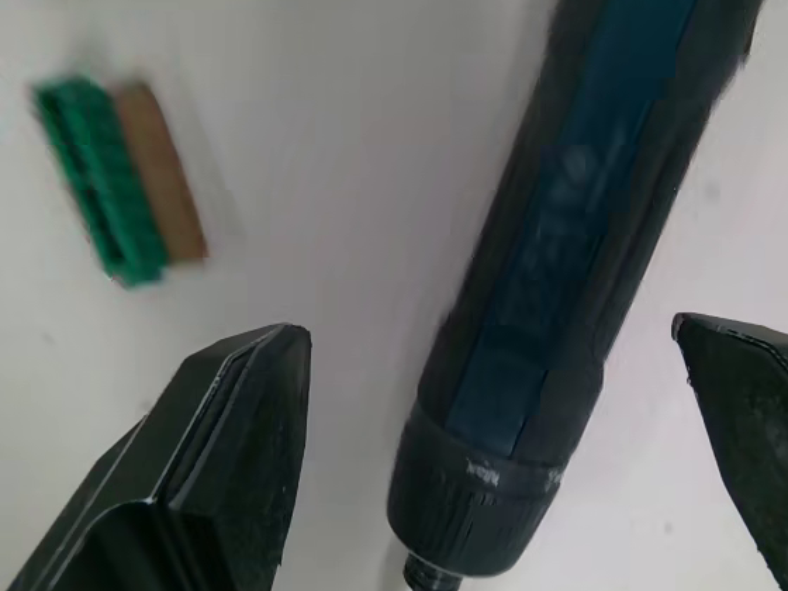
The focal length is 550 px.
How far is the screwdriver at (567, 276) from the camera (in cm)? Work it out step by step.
Physical span ≈ 3.5 cm
Opposite edges: (477, 242), (633, 301)
Apparent span = √((633 - 477)² + (301 - 242)²) = 167 px
Depth = focal length × physical span / apparent span = 550 × 3.5 / 167 = 11.5 cm
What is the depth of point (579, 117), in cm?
10.7
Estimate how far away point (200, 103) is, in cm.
13.6
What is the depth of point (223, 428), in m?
0.07
